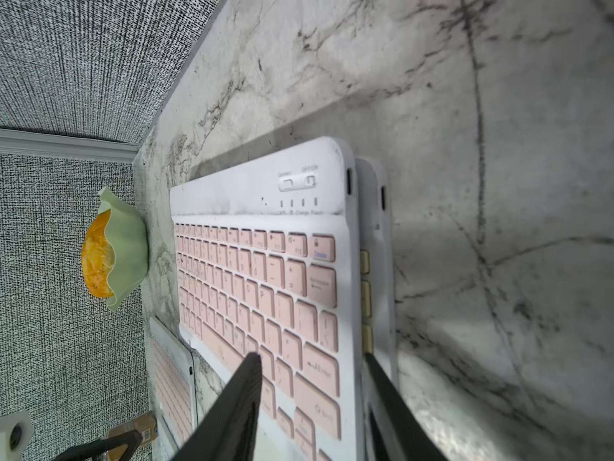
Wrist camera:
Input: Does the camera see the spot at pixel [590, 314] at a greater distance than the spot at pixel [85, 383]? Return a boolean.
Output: false
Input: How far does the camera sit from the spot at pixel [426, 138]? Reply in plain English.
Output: The spot at pixel [426, 138] is at a depth of 8.8 centimeters.
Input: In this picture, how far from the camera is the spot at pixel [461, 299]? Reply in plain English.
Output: By my estimate, the spot at pixel [461, 299] is 8.3 centimeters from the camera.
